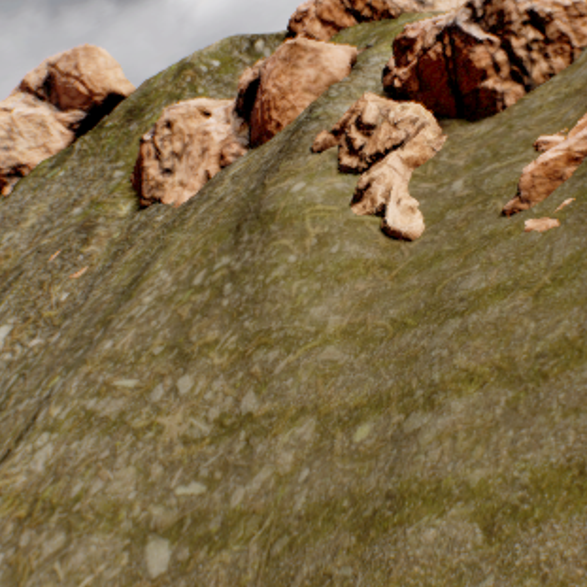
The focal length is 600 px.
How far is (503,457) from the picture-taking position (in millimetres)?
11615

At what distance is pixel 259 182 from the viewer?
32552 mm

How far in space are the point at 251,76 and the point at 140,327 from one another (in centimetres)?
2359

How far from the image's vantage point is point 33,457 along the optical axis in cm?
2643

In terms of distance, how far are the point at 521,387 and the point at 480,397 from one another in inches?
41.7

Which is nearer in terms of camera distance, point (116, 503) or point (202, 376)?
point (116, 503)

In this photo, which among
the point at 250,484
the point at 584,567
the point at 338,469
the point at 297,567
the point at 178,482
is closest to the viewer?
the point at 584,567

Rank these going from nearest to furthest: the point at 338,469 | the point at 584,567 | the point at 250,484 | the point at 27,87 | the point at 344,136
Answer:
the point at 584,567, the point at 338,469, the point at 250,484, the point at 344,136, the point at 27,87

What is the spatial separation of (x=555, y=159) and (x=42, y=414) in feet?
79.9

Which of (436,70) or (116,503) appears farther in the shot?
(436,70)

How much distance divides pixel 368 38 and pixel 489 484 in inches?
1825

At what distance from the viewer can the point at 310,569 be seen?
1350 centimetres

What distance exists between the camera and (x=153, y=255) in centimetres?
3762

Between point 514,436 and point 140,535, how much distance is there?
39.4 feet

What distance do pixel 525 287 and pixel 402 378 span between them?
4029mm

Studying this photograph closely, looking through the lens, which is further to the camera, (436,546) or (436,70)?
(436,70)

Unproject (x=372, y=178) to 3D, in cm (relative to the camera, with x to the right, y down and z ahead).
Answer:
(346, -502, 2537)

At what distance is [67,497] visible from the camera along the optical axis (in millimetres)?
22901

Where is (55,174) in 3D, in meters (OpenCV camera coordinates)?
(-26.36, -13.96, 71.76)

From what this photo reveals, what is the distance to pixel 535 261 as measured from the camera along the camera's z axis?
15924mm

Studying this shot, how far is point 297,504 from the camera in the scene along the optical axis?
50.9 feet

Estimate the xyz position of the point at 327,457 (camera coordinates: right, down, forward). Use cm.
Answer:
(97, 402, 1602)

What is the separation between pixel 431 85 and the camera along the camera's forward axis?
30665 mm
